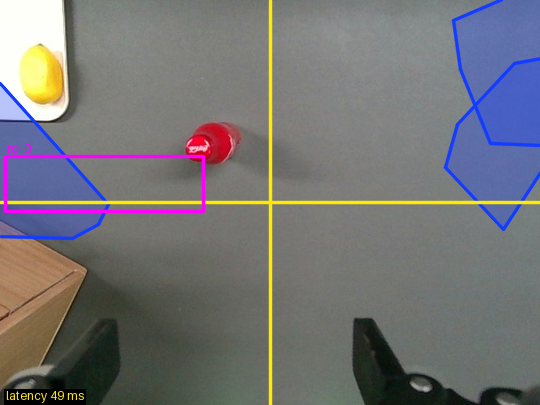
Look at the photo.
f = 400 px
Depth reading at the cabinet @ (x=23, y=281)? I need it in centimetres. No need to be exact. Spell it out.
Fifty-four centimetres
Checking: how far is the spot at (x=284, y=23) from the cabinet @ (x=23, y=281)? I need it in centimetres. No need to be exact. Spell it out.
Fifty-two centimetres
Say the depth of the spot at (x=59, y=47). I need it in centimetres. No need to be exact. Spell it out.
Fifty-seven centimetres
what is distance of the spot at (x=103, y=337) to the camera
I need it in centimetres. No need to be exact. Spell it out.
Thirteen centimetres
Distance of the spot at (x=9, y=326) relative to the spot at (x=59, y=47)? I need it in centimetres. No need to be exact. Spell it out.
Thirty-nine centimetres
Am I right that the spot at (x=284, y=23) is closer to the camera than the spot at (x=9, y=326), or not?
No
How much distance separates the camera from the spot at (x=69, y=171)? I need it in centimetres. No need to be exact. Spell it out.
Sixty-one centimetres
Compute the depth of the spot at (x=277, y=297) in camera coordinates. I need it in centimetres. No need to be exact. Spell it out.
Sixty-five centimetres
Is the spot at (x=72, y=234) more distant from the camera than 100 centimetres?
No
